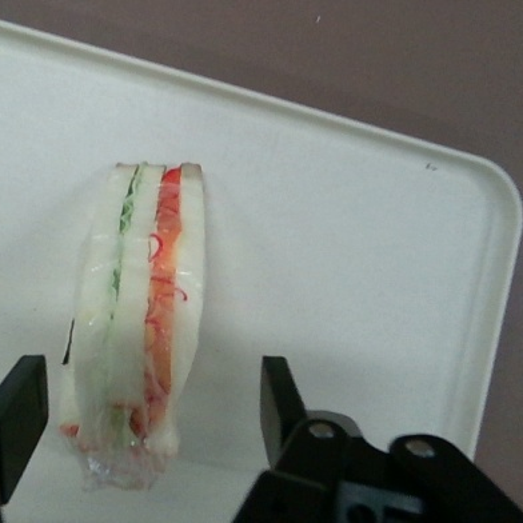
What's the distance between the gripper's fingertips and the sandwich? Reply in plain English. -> The sandwich is 34 mm away.
